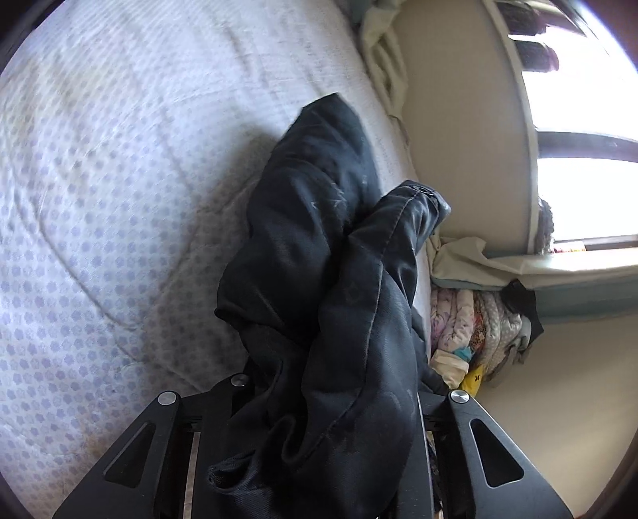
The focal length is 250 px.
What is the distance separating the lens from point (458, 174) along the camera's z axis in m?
0.753

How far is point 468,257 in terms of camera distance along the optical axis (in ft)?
2.862

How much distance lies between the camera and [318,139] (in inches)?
4.70

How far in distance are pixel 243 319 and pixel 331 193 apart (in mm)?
70

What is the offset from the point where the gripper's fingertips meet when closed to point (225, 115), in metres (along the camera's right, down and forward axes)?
(-0.057, -0.137, 0.001)

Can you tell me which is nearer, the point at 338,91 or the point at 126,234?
the point at 126,234

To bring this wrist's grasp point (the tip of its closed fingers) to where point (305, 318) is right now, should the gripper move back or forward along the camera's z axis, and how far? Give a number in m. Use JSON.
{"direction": "back", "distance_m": 0.033}

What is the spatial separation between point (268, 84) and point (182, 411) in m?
0.245

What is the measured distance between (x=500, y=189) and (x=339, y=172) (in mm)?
968

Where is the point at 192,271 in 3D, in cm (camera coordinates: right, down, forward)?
(-5.8, 0.0, 11.1)

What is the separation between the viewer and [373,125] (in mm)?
418

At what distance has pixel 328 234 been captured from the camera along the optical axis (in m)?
0.107

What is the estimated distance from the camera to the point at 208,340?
11.5 cm

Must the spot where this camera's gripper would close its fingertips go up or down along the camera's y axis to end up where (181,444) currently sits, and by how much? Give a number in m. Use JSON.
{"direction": "down", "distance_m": 0.022}

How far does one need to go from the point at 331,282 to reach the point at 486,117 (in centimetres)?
91.5

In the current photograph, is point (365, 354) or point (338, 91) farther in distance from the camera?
point (338, 91)

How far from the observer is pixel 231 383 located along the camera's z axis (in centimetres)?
8.4

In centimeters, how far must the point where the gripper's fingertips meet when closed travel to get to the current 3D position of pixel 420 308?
59.5

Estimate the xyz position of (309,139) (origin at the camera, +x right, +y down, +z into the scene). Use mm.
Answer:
(-1, -70, 118)

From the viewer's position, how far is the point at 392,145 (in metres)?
0.538

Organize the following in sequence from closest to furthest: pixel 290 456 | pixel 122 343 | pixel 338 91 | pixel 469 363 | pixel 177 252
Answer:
pixel 290 456 → pixel 122 343 → pixel 177 252 → pixel 338 91 → pixel 469 363

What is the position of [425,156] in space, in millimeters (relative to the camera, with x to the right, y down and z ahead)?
(418, -420, 764)

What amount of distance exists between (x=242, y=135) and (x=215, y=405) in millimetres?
159

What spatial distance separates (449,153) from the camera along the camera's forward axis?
71.7 centimetres

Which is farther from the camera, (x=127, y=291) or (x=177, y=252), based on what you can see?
(x=177, y=252)

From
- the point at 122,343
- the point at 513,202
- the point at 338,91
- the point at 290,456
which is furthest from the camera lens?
the point at 513,202

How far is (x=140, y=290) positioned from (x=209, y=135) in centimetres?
9.6
